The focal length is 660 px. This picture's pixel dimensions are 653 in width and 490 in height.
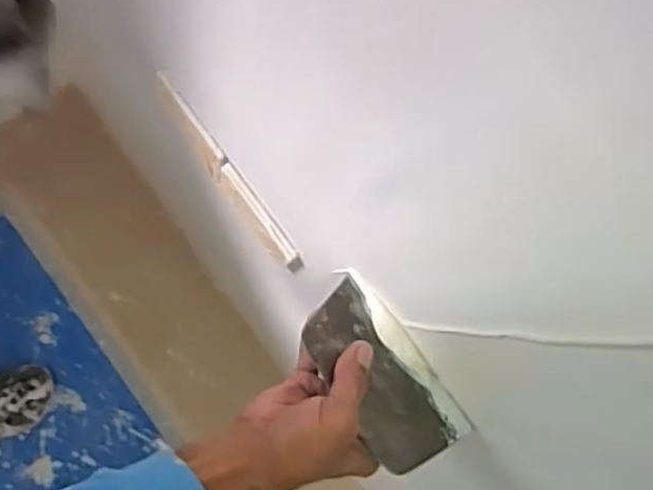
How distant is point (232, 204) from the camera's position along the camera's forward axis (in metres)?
1.295

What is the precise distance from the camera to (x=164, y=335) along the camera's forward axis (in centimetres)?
130.4

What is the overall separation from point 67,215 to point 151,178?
0.197 meters

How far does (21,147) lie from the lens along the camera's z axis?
129.0 cm

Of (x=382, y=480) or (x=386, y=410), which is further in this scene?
(x=382, y=480)

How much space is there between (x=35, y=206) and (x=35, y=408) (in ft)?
1.329

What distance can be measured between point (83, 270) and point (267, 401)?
93.3 cm

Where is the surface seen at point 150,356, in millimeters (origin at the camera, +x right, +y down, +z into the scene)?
(-355, 220, 1298)

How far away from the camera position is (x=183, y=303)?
4.284ft

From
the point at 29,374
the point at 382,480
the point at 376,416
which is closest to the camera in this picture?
the point at 376,416

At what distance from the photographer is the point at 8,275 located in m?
1.254

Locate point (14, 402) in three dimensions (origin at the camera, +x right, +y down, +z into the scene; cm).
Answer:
(-58.0, 29.4, 117.4)

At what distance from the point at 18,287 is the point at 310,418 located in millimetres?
997

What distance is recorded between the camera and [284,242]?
67.0 centimetres

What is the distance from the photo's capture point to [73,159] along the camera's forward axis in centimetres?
129.9

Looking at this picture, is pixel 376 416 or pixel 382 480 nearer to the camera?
pixel 376 416

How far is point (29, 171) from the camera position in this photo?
129.6 centimetres

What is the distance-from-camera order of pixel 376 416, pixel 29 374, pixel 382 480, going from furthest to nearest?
1. pixel 382 480
2. pixel 29 374
3. pixel 376 416

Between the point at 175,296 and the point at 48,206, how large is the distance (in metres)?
0.330

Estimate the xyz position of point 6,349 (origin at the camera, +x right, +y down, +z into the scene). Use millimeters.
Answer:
(-617, 204, 1209)

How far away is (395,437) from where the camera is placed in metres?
0.499

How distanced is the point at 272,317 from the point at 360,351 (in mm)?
814

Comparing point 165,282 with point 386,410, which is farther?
point 165,282
